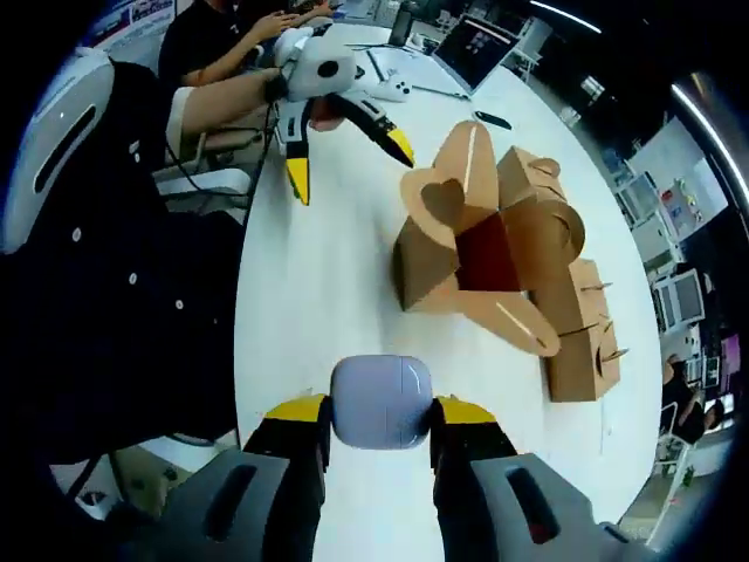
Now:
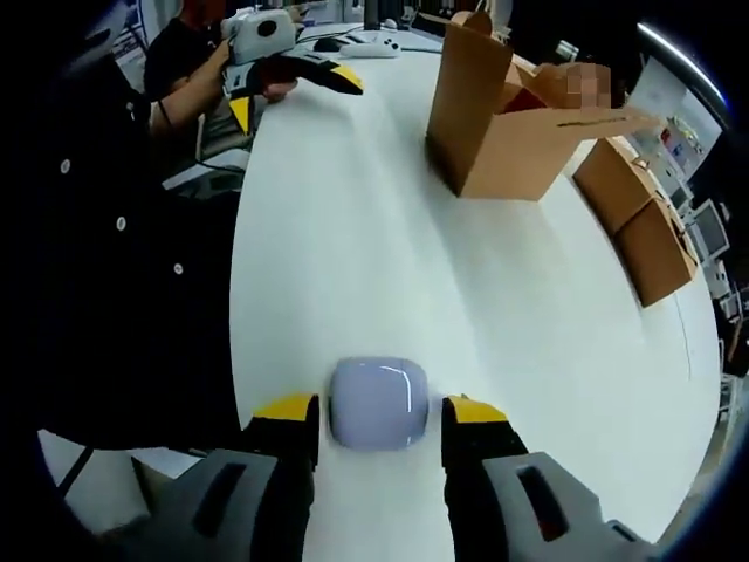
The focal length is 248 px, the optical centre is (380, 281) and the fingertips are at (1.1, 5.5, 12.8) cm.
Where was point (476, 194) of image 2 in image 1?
[419, 311]
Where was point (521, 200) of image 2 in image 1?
[458, 314]
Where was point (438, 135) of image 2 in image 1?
[404, 248]
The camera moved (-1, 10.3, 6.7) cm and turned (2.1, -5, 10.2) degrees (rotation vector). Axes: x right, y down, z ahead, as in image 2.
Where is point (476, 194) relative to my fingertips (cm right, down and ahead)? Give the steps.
In image 1: (419, 311)
Lens distortion: too large to triangulate
Depth: about 18.5 cm
Right of the camera: about 8.0 cm
Down from the camera: about -7.2 cm
Offset = (right, down, depth) - fingertips = (8.0, -7.2, 18.5) - (1.1, 5.5, 12.8) = (6.9, -12.7, 5.7) cm
Between the fingers? no
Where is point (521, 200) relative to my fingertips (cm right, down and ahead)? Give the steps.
In image 1: (458, 314)
Lens distortion: too large to triangulate
Depth: about 19.7 cm
Right of the camera: about 13.3 cm
Down from the camera: about -7.6 cm
Offset = (right, down, depth) - fingertips = (13.3, -7.6, 19.7) - (1.1, 5.5, 12.8) = (12.2, -13.1, 6.9) cm
Between the fingers? no
